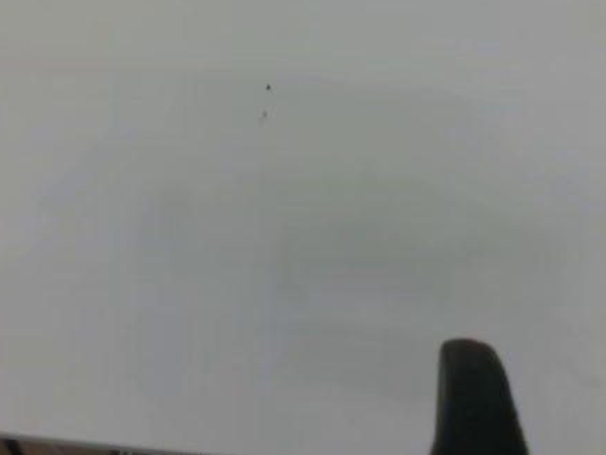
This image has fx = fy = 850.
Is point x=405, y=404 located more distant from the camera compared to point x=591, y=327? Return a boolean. false
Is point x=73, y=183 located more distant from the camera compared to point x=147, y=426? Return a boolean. true
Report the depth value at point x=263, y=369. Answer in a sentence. I'd say 47.1 cm.
